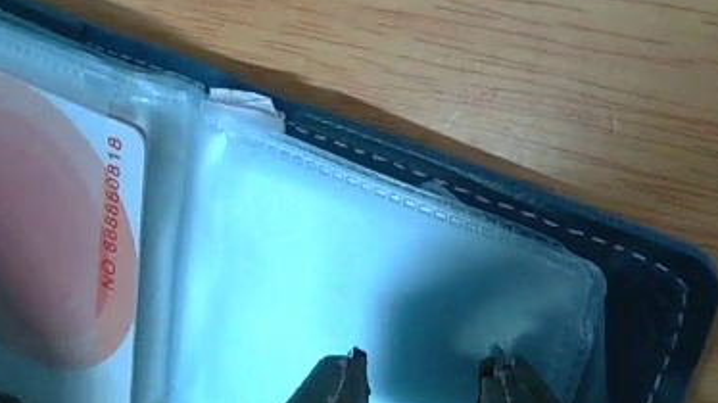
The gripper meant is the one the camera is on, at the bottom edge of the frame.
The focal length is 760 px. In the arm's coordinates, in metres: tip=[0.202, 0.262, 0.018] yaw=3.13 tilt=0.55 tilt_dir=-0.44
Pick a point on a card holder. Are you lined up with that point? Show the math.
Card holder: at (294, 231)
Spot straight below the gripper: (436, 382)
Offset right in the image ≈ -0.021 m
Offset up in the image ≈ 0.017 m
Image right, in the arm's axes = (cos(yaw), sin(yaw)) = (cos(3.13), sin(3.13)) = (-1.000, 0.012)
Image up, in the arm's axes = (-sin(yaw), cos(yaw)) = (-0.012, -1.000)
Move = offset right × image right + offset up × image up = -0.021 × (-1.000, 0.012) + 0.017 × (-0.012, -1.000) = (0.021, -0.017) m
Goal = tip + move = (0.202, 0.262) + (0.021, -0.017) = (0.223, 0.245) m
Length of the move = √(0.021² + (-0.017)²) = 0.027 m
Lined up (within 0.02 m)? 0.027 ≥ 0.02, so no
